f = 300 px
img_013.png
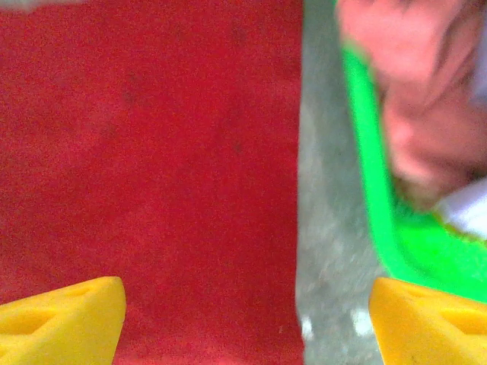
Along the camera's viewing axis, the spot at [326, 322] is 0.299 metres out.
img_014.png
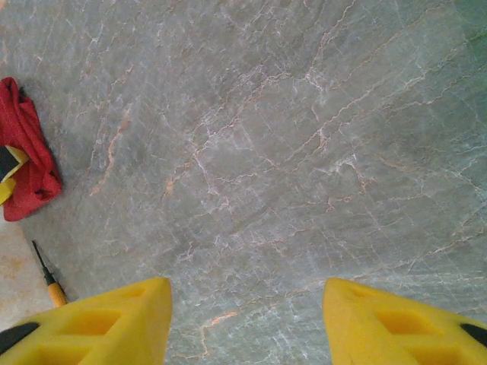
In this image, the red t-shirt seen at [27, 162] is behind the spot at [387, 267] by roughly 0.265 metres.
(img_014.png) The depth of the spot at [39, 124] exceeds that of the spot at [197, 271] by 0.117 metres.
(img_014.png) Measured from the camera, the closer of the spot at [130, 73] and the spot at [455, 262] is the spot at [455, 262].
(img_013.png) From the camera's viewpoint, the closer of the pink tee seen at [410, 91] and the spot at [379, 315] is the spot at [379, 315].
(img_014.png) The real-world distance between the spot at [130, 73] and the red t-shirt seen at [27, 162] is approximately 0.307 metres.
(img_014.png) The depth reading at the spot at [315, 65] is 0.225 metres.
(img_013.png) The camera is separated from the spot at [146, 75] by 0.302 metres.
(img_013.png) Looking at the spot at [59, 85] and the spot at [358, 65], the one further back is the spot at [59, 85].
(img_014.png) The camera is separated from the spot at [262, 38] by 0.242 metres.
